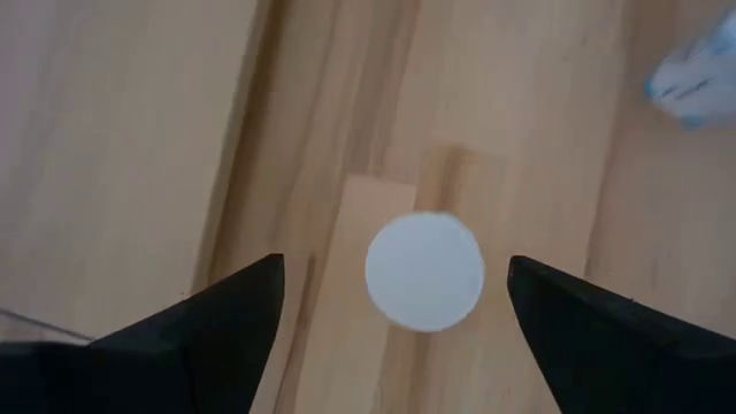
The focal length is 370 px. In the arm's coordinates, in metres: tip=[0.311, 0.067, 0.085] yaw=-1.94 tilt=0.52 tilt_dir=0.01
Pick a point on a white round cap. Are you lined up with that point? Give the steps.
White round cap: at (426, 268)
Going straight down, the gripper lands at: (415, 272)
Gap right in the picture ≈ 0.005 m
Gap up in the picture ≈ 0.002 m
Picture right, in the arm's axes = (cos(yaw), sin(yaw)) = (cos(-1.94), sin(-1.94)) = (-0.361, -0.933)
Picture up, in the arm's axes = (-sin(yaw), cos(yaw)) = (0.933, -0.361)
Move = gap right * picture right + gap up * picture up = 0.005 * (-0.361, -0.933) + 0.002 * (0.933, -0.361) = (0.000, -0.005) m
New position = tip + move = (0.311, 0.067) + (0.000, -0.005) = (0.311, 0.062) m
Length of the move = sqrt(0.000^2 + (-0.005)^2) = 0.005 m
Lined up (within 0.02 m)? 0.005 < 0.02, so yes
